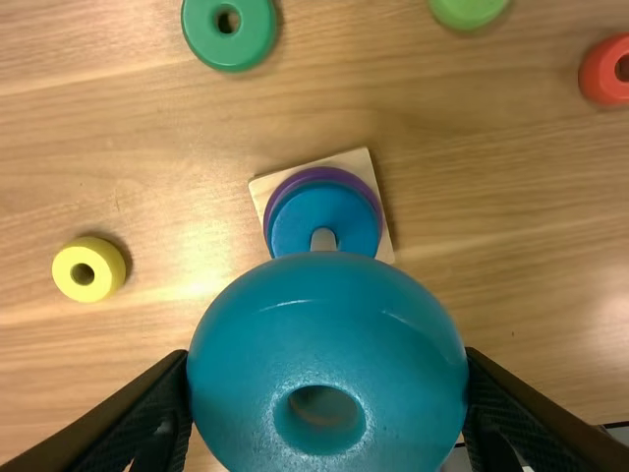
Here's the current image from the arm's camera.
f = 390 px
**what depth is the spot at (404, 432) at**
~0.079 metres

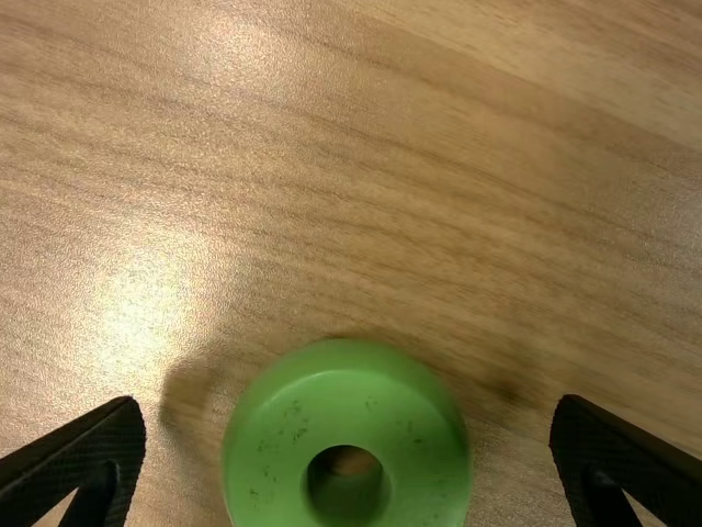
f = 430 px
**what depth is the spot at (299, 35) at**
~0.097 metres

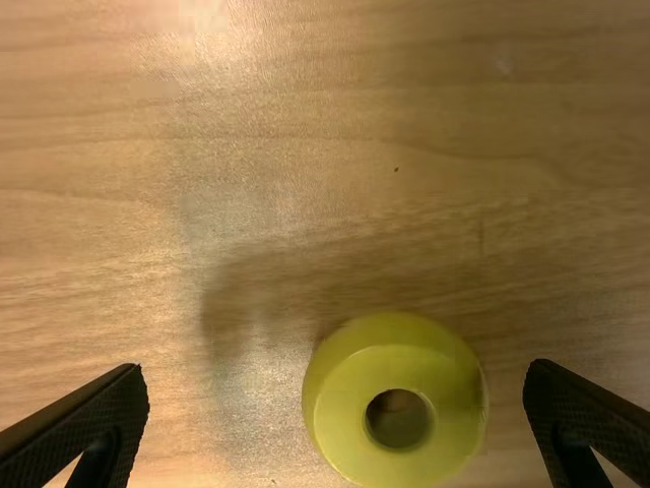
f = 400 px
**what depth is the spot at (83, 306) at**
~0.118 metres

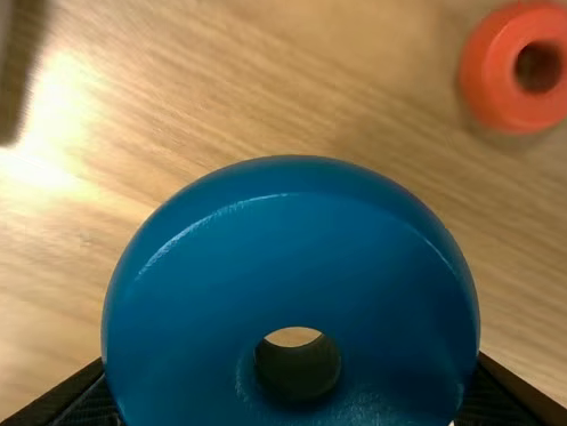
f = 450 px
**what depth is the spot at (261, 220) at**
~0.069 metres

